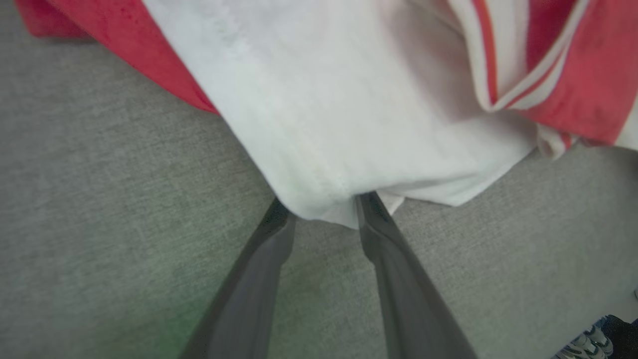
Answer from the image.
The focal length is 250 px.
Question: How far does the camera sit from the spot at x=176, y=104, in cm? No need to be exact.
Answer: about 8 cm

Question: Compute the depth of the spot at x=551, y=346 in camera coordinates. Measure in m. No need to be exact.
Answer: about 0.13 m

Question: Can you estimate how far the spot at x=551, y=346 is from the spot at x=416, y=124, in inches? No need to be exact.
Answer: about 6 in

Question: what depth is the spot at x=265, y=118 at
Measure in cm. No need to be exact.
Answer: about 8 cm

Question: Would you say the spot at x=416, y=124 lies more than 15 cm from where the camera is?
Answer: nope

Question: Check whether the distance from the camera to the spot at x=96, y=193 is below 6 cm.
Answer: nope

